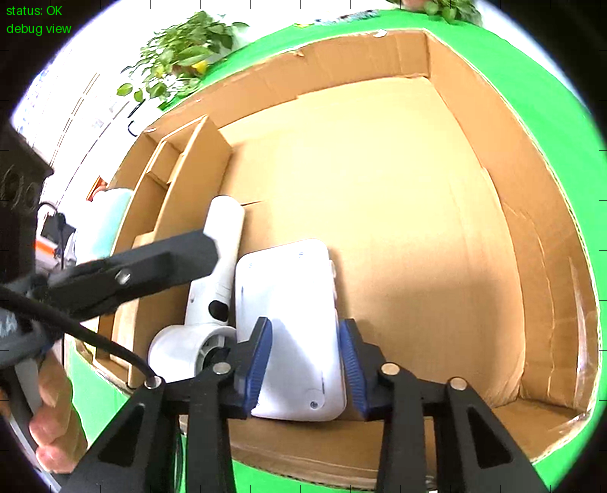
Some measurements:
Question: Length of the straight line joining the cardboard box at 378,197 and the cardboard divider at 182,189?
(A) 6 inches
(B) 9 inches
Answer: A

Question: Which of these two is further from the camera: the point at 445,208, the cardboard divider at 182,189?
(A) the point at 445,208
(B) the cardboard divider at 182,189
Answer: B

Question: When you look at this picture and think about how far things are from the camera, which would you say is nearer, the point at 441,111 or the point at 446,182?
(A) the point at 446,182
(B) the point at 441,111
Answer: A

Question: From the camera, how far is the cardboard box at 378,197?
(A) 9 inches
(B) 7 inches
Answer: B

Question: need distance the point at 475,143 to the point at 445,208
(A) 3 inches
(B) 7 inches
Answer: A

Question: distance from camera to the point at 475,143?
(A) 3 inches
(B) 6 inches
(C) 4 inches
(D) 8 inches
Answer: B

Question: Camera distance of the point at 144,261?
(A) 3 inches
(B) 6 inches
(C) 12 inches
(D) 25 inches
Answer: A

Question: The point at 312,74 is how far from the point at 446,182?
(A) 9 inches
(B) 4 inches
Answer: A

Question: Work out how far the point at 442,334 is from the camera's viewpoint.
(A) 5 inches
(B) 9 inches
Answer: A

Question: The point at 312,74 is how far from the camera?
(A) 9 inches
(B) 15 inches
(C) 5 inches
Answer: A

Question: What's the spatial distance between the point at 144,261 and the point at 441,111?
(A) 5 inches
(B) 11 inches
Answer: B

